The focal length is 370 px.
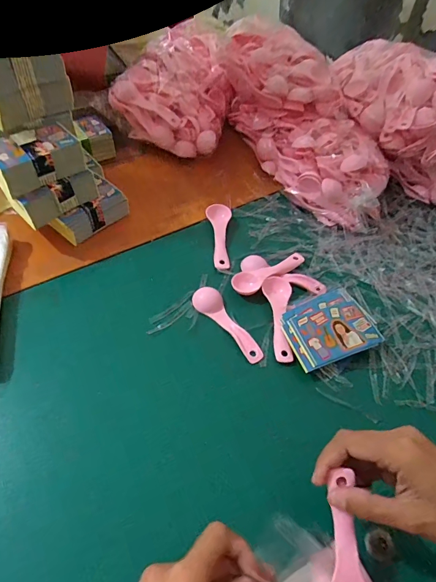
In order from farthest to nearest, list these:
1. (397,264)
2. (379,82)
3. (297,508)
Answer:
(379,82)
(397,264)
(297,508)

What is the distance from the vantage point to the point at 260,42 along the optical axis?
1.917 ft

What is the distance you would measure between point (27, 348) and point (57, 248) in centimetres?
14.0

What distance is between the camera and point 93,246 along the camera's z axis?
48.3 cm

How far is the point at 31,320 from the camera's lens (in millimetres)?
411

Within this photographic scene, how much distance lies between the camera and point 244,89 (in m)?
0.577

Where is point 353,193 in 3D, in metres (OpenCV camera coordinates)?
(0.192, -0.139, 0.532)

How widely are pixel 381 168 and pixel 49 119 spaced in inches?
17.68

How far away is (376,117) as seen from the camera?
0.582 metres

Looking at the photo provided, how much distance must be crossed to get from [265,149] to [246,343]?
347 mm

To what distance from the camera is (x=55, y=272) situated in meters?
0.453

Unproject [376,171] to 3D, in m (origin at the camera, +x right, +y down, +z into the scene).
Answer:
(0.226, -0.170, 0.533)

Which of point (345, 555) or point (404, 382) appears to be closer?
point (345, 555)

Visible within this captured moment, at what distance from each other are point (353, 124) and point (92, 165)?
40.4 cm

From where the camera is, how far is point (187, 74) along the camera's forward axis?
0.612 meters

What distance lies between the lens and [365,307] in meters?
0.470

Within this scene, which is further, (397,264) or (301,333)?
(397,264)

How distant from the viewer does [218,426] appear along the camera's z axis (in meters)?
0.394

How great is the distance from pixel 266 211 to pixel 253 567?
17.24 inches

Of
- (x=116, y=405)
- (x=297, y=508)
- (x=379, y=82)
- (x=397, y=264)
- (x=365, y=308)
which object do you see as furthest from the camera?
(x=379, y=82)

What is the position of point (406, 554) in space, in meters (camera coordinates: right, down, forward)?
(0.155, 0.217, 0.307)

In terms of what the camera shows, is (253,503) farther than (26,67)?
No

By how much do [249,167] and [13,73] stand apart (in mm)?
353
